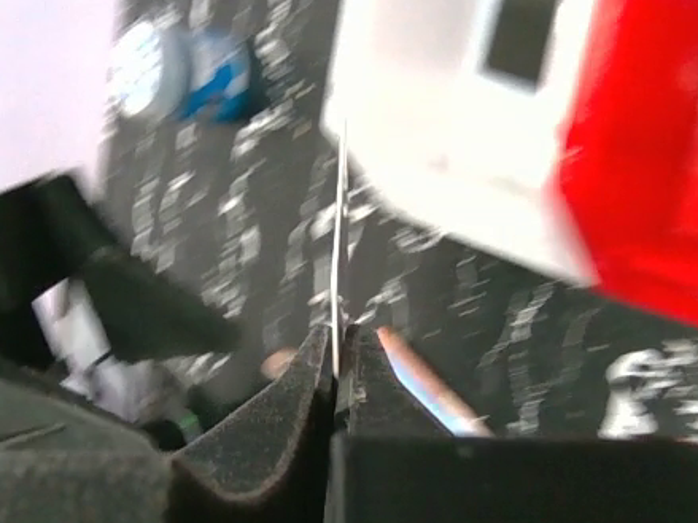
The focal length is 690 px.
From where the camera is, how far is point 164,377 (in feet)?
2.038

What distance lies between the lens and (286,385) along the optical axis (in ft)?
0.343

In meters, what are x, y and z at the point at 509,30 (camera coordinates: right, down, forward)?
(0.075, -0.108, 0.319)

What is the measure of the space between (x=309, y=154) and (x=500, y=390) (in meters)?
0.196

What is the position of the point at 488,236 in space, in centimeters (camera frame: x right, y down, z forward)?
(6.0, -1.1, 29.3)

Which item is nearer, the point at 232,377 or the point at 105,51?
the point at 232,377

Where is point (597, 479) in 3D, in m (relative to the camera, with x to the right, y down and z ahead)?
(0.012, 0.010, 0.032)

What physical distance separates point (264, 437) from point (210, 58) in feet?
1.407

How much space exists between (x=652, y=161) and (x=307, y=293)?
0.260m

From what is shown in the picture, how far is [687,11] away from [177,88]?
13.03 inches

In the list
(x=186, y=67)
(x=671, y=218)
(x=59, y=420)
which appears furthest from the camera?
(x=186, y=67)

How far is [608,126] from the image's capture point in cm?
21.5

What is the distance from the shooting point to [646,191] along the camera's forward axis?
0.243m

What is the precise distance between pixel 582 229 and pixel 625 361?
90mm

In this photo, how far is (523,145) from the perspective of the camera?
1.040 ft

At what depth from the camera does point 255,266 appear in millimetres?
498

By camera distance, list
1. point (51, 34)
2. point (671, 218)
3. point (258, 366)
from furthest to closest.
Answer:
point (51, 34), point (258, 366), point (671, 218)

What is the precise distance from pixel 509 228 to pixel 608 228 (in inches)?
2.10

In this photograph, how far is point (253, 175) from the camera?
49.4 cm

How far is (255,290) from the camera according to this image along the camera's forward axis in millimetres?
500

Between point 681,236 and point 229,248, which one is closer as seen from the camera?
point 681,236

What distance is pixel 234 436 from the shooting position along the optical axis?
0.084m
